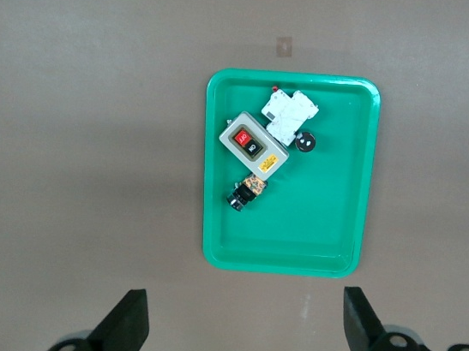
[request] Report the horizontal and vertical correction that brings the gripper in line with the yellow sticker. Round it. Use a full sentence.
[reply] Getting the TCP in line with the yellow sticker takes 0.01 meters to the right and 0.04 meters up.
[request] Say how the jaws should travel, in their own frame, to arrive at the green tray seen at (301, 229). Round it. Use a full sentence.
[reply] Using the gripper's own axes, the move from the fingertips to the green tray seen at (301, 229) is 0.07 meters to the right, 0.08 meters down and 0.41 meters forward.
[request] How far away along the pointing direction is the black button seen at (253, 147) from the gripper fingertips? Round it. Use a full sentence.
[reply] The remaining forward travel before the fingers are even with the black button seen at (253, 147) is 0.34 meters.
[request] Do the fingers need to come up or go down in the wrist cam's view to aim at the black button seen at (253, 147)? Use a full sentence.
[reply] As shown by the wrist cam, the gripper reaches the black button seen at (253, 147) in aim by moving up.
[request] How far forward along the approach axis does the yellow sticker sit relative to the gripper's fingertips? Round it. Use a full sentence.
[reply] Ignoring sideways offset, the yellow sticker is ahead of the fingertips along the approach axis by 0.34 meters.
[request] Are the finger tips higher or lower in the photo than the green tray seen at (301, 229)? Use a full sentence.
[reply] In the photo, the finger tips appear lower than the green tray seen at (301, 229).
